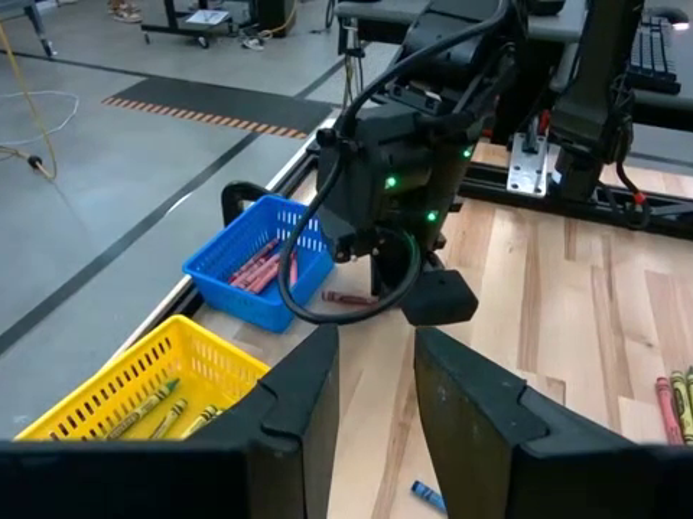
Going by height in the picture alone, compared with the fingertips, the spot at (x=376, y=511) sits lower.
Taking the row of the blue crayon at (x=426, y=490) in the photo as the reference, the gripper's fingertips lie above it.
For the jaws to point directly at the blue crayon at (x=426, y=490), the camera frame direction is down.
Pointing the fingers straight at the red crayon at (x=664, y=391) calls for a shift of 28 centimeters to the right and 19 centimeters down.
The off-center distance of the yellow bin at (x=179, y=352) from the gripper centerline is 15 centimeters to the left.
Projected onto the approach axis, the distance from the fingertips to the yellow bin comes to 26 centimeters.
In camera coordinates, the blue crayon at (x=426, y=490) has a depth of 34 centimeters.
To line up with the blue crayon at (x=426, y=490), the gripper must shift right.
